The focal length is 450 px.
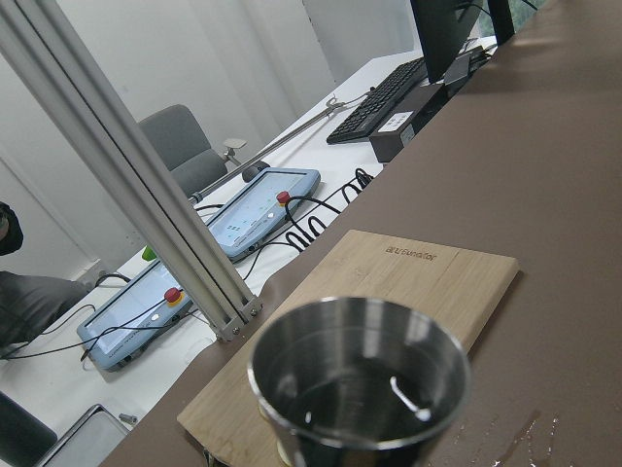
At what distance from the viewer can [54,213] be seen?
2.189 meters

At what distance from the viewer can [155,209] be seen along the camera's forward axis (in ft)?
1.607

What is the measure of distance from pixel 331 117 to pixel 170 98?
4.673 ft

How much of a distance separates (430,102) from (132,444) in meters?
0.872

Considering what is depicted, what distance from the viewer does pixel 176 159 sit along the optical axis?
2.059 metres

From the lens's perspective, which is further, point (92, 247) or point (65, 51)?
point (92, 247)

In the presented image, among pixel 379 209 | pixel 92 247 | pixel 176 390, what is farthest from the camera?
pixel 92 247

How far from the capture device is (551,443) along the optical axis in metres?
0.334

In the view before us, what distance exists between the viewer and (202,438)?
0.457 meters

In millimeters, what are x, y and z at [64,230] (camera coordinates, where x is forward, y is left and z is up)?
(2230, 1219, 30)

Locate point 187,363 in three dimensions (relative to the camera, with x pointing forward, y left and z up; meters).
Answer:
(0.758, 0.209, -0.213)

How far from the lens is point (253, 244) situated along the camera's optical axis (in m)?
0.934

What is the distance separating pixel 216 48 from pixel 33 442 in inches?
92.72

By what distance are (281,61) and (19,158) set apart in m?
1.375

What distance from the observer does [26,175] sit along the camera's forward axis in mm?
2090

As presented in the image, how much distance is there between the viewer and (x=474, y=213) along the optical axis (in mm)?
579

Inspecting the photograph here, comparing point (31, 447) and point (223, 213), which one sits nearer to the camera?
point (31, 447)

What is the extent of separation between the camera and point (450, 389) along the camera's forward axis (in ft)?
0.874

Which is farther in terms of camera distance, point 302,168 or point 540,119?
point 302,168

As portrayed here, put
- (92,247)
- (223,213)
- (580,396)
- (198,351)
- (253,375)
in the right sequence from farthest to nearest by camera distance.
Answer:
1. (92,247)
2. (223,213)
3. (198,351)
4. (580,396)
5. (253,375)

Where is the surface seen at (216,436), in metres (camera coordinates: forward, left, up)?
(0.452, 0.095, -0.200)

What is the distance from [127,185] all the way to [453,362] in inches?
14.26

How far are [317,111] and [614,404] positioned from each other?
128.0 cm
